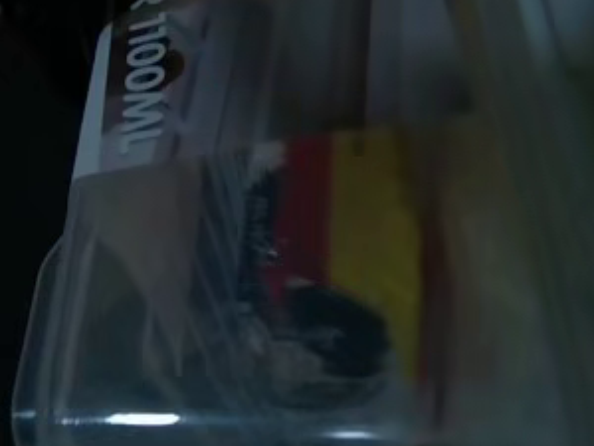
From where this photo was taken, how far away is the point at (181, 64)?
8.2 cm
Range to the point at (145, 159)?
8.2 cm
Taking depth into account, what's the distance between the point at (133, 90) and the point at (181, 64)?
0.6 cm
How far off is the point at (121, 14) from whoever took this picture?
9.1 cm
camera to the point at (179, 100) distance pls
8.3 cm
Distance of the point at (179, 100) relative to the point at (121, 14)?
1.6 cm
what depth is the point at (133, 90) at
8.5 cm
